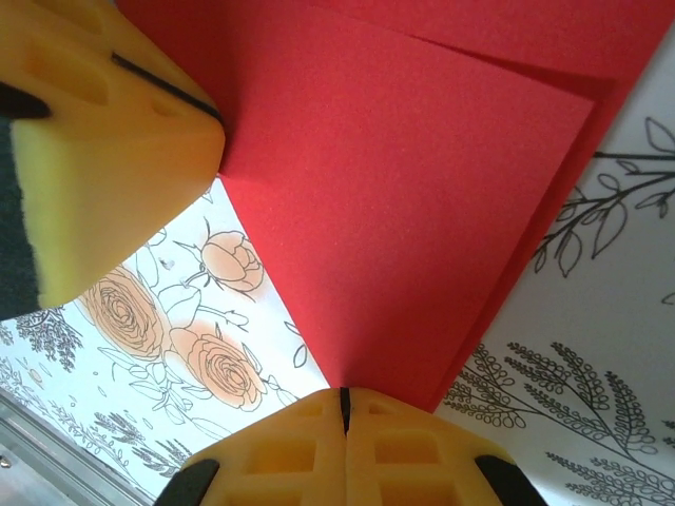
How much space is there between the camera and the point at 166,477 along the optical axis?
0.171 m

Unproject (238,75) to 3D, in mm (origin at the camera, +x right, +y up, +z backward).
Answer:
(-19, 33, -76)

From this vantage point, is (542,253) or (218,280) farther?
(218,280)

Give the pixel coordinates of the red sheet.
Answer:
(401, 200)

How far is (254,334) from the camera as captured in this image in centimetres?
10.6

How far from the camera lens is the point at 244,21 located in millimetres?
71

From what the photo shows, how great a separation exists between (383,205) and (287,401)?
0.215 feet

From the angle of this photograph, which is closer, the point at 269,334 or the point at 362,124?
the point at 362,124

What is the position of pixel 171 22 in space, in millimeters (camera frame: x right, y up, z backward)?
(-32, 43, -77)

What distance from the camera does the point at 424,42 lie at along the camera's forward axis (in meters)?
0.060

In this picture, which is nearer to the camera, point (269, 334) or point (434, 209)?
point (434, 209)

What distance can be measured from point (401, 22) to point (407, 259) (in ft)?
0.126

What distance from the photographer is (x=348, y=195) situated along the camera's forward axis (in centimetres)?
7.5

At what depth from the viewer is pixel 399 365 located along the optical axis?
0.085 metres

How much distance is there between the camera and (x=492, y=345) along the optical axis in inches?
3.01

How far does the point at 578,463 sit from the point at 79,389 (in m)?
0.185

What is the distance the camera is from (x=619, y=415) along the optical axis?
0.232 feet

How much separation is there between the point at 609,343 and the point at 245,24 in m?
0.081
